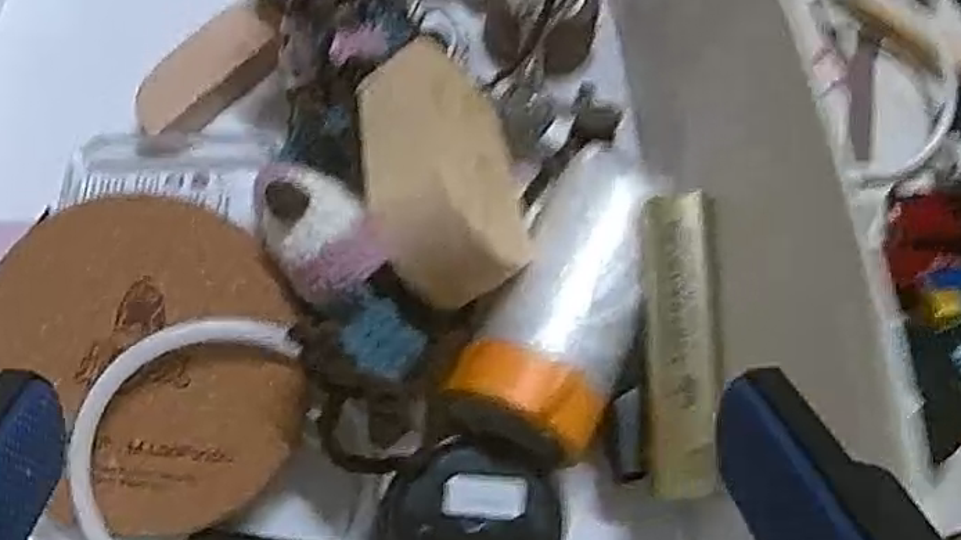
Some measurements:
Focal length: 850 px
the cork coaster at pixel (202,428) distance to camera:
21.2 cm
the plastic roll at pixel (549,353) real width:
3.6 cm
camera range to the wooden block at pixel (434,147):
22.3 cm
